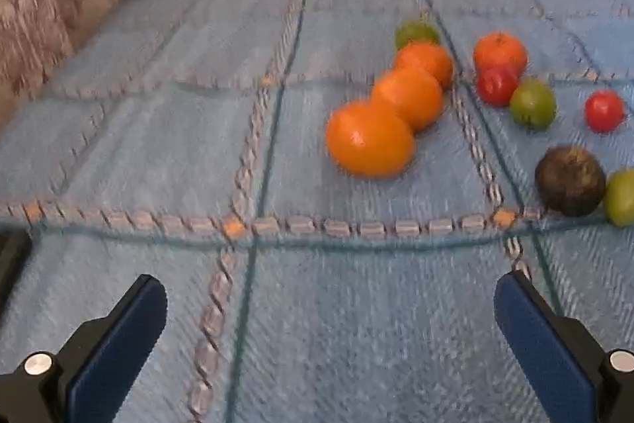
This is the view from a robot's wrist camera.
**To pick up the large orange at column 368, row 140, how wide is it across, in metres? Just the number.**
0.044

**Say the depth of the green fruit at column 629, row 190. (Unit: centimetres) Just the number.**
15.8

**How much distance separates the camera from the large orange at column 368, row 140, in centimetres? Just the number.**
19.2

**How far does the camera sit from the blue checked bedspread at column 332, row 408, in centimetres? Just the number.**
12.1

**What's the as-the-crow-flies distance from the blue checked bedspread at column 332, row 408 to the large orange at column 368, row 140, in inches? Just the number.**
4.7

